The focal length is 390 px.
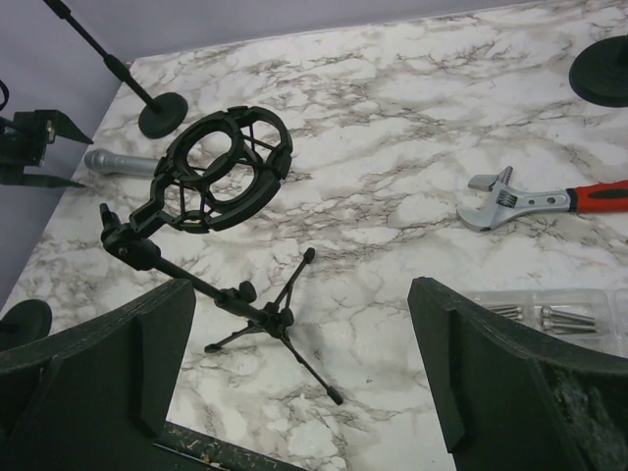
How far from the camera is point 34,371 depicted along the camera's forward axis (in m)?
0.07

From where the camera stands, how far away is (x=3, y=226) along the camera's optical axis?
2.373 feet

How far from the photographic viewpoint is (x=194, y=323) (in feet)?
1.81

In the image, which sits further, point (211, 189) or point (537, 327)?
point (211, 189)

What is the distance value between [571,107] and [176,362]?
57.7 cm

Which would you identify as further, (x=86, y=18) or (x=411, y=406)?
(x=86, y=18)

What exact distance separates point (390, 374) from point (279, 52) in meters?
0.62

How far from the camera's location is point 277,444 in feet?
1.46

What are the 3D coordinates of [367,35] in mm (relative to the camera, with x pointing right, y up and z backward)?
(91, 363, -688)

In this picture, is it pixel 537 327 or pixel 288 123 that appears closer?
pixel 537 327

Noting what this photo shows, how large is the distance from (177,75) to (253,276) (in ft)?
1.76

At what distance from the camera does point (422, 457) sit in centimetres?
39.4

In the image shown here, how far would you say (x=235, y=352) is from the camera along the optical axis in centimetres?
51.2

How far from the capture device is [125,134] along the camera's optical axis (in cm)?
79.9

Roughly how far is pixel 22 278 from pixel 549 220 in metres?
0.88

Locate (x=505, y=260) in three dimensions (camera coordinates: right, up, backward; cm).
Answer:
(22.2, -2.7, -44.9)

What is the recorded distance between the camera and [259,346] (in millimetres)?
504

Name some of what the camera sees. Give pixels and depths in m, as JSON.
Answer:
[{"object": "red-handled adjustable wrench", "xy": [549, 201], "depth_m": 0.458}]
